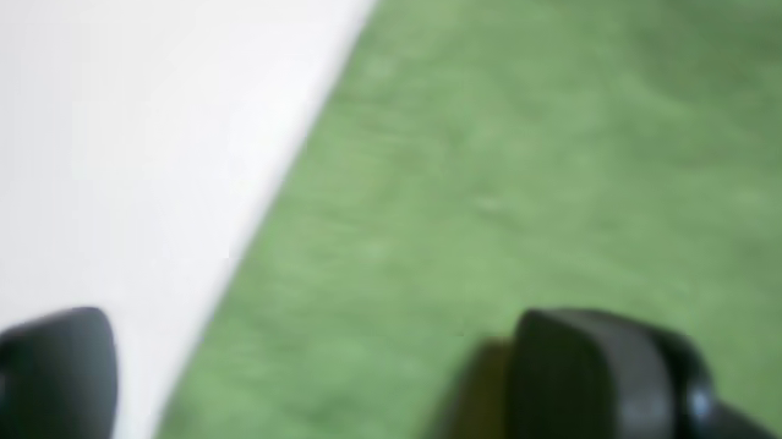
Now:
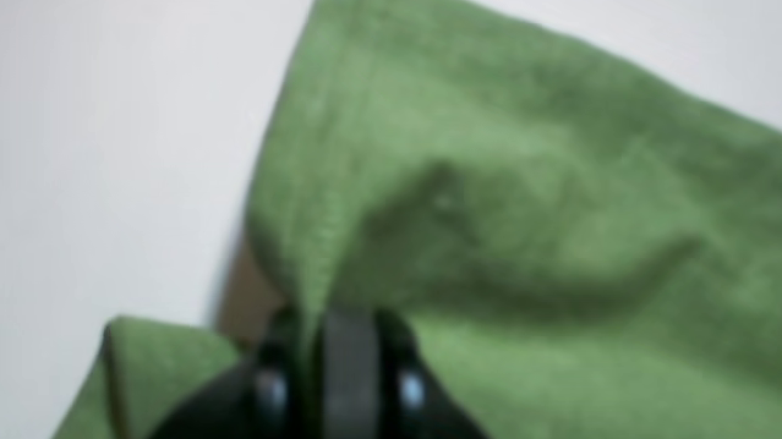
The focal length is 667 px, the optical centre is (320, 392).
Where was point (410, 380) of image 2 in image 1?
on the gripper
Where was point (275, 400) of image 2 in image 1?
on the gripper
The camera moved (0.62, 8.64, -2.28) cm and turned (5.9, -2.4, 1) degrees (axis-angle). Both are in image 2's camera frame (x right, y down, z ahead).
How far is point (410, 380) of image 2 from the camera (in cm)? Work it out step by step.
In image 1: it moves with the camera, so can't triangulate
Depth by eye ≈ 10.0 cm
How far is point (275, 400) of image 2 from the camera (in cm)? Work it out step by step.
In image 1: it moves with the camera, so can't triangulate
Depth by eye ≈ 9.9 cm
